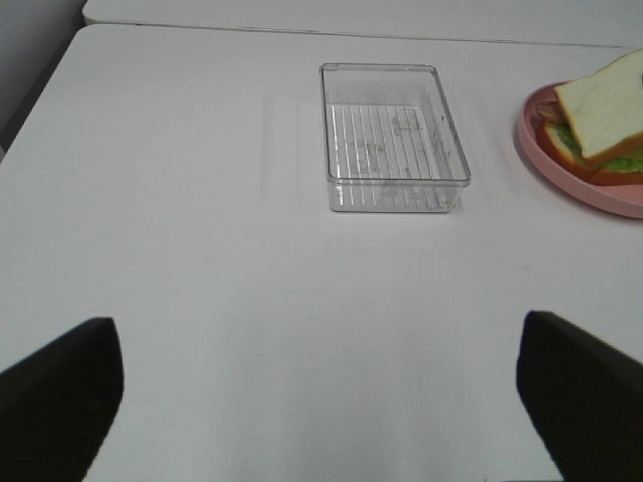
Query: how far the surface at (430, 446) from the surface at (386, 194)
1) 8.6 in
2) 14.4 in
3) 5.1 in
4) 3.1 in
Result: 1
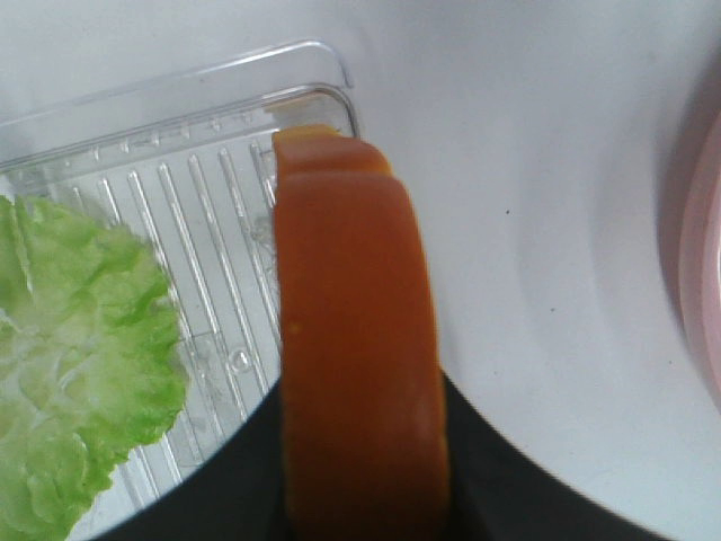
Query: how far the surface at (105, 220) from the surface at (282, 68)
1) 1.8 in
2) 0.5 in
3) 3.3 in
4) 1.0 in
Result: 3
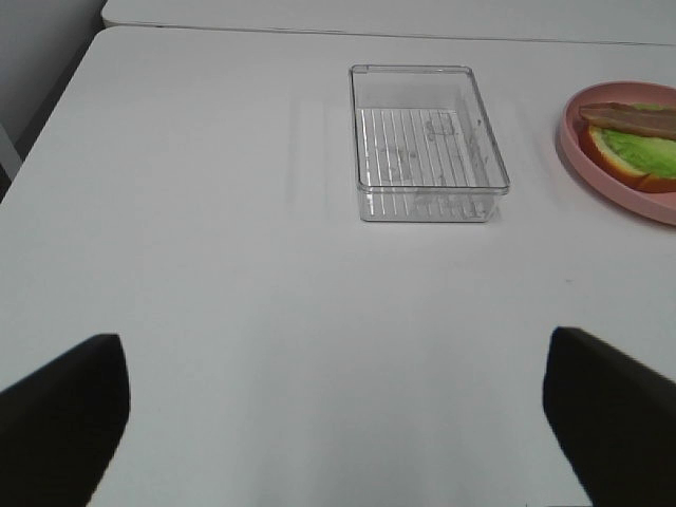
Query: how far the surface at (126, 39) from the surface at (587, 146)
1) 65.2 in
2) 22.0 in
3) 31.6 in
4) 45.4 in
Result: 2
